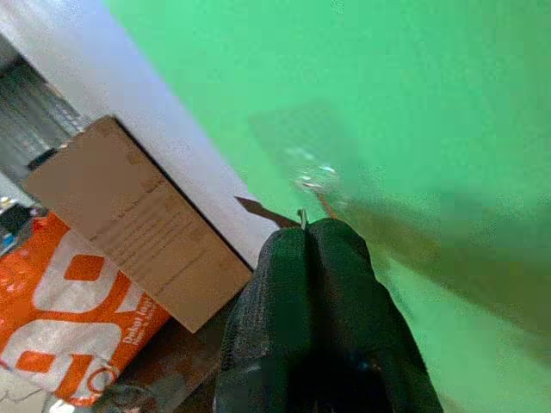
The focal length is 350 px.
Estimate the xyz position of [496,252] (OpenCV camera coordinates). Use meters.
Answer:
(0.046, 0.010, 0.073)

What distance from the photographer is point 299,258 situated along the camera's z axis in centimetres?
7.7

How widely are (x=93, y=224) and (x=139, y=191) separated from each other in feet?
0.28

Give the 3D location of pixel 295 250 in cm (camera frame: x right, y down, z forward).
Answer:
(0.5, 1.1, 8.0)

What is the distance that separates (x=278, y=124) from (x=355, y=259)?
49 millimetres

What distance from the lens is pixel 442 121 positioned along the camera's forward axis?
61 millimetres

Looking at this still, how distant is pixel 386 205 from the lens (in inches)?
3.57

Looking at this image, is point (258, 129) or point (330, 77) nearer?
point (330, 77)

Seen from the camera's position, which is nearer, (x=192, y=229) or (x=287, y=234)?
(x=287, y=234)

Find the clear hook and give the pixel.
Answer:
(312, 177)

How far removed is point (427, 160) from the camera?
0.07m

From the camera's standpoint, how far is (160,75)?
0.550 ft

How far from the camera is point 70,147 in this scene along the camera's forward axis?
1.675 ft

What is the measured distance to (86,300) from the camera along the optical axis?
0.63 meters

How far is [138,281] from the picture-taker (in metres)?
0.58

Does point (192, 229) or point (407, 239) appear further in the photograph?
point (192, 229)

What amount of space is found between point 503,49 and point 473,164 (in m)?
0.02

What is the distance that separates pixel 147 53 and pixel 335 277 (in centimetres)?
13.9
